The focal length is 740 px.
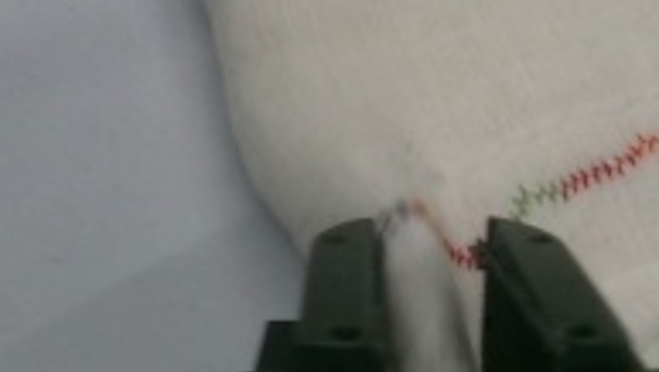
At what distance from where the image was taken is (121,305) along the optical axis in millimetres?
121

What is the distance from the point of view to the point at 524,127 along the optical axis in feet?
0.376

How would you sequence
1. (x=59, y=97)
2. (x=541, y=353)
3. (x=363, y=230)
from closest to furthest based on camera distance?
1. (x=541, y=353)
2. (x=363, y=230)
3. (x=59, y=97)

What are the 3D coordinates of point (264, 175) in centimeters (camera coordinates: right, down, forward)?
(-0.9, -0.1, 11.0)

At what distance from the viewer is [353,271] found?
0.086 meters

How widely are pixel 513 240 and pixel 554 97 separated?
37 millimetres

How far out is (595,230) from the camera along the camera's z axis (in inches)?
4.24

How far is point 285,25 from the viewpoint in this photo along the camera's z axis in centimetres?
11.7

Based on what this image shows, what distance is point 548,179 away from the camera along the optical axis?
110 millimetres

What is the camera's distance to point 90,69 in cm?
14.2

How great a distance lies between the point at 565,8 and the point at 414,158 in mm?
50

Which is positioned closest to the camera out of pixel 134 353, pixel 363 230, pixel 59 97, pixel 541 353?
pixel 541 353

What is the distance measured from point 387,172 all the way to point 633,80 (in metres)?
0.054

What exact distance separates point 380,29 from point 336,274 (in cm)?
4.9

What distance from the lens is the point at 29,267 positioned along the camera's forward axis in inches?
4.81

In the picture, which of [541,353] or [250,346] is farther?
[250,346]

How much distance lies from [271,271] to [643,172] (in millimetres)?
63

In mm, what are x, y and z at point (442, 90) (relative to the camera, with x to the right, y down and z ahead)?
(17, -14, 114)

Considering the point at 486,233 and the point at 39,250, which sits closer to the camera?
the point at 486,233

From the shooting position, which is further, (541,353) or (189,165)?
(189,165)

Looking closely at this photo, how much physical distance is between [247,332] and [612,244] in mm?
59

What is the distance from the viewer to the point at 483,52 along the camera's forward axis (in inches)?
4.77

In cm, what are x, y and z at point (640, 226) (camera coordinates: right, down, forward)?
(4.7, 0.6, 11.0)
